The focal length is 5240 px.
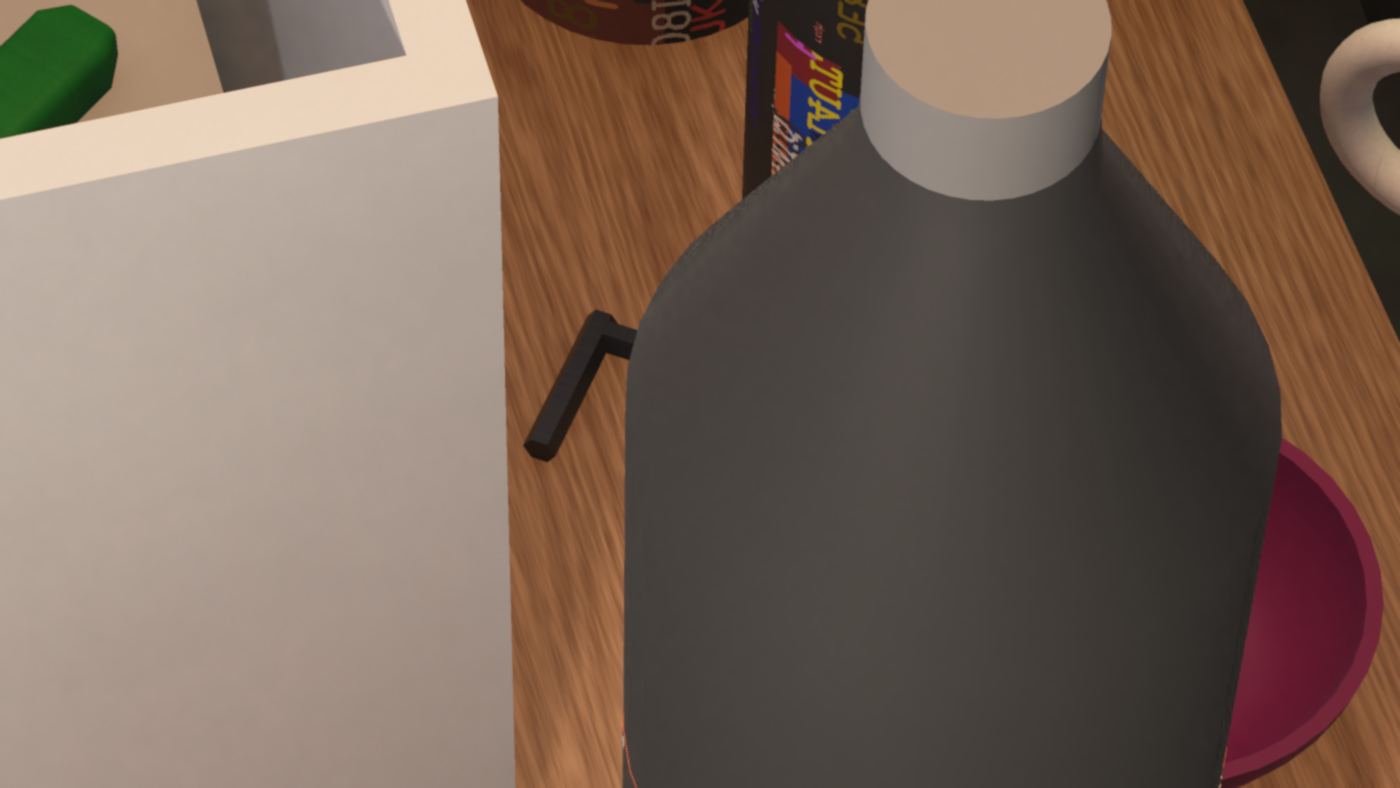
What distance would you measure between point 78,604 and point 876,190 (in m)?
0.214

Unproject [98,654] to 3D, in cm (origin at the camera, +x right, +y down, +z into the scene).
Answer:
(-9.5, 4.1, 83.1)

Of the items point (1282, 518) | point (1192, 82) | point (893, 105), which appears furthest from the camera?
point (1192, 82)

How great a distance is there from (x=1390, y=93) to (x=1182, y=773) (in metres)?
0.339

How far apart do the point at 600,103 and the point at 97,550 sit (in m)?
0.247

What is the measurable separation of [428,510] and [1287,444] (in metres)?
0.195

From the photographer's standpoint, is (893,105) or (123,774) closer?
(893,105)

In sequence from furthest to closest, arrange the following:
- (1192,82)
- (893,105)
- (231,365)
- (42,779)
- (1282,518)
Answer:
(1192,82)
(1282,518)
(42,779)
(231,365)
(893,105)

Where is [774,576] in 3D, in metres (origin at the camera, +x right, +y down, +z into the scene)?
(0.010, 0.024, 0.677)

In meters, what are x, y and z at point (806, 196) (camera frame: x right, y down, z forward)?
(0.014, -0.025, 0.667)

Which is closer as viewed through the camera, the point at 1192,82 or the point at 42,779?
the point at 42,779

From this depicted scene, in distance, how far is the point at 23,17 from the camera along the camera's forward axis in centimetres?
103.7

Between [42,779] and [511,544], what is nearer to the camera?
[42,779]

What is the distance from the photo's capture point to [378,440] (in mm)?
806

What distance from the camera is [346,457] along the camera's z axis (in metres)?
0.807

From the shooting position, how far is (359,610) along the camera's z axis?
842 mm

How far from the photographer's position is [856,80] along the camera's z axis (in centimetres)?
93.6

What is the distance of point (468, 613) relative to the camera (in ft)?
2.792

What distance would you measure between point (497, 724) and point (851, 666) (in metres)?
0.211

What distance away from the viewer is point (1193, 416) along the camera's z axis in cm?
67.6

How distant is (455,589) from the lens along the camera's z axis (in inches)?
33.25

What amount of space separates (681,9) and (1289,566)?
0.555ft

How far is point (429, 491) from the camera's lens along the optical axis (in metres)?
0.821
